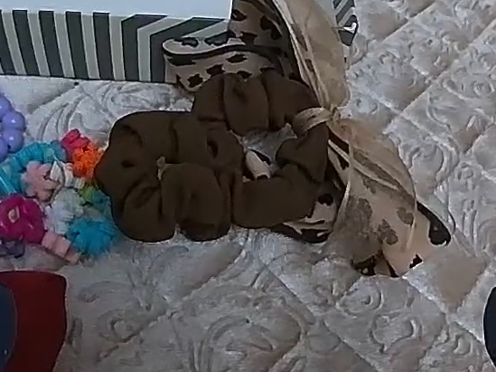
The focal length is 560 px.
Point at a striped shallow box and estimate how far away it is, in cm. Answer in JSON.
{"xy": [68, 44], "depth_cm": 21.8}
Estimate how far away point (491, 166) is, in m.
0.225
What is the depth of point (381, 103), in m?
0.245
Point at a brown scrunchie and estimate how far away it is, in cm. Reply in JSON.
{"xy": [169, 171], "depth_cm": 16.1}
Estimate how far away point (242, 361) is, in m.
0.155
